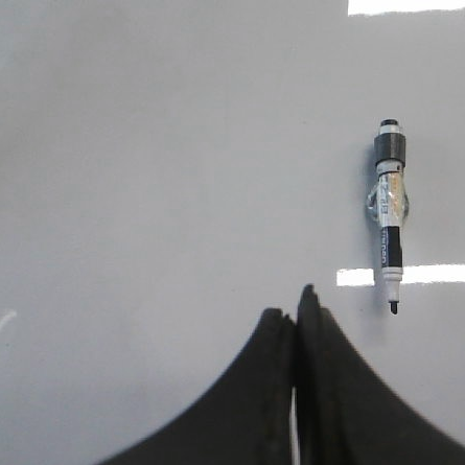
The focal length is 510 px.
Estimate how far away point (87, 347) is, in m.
0.363
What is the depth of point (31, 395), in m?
0.356
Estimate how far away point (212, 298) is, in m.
0.370
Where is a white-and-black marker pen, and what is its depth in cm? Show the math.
Location: (392, 208)
Edges: (388, 119), (388, 301)
Size in pixels = 301 - 119 = 182 px
Physical size ≈ 12.8 cm
Distance from the camera = focal length * physical size / size in pixels = 510 * 12.8 / 182 = 35.9 cm
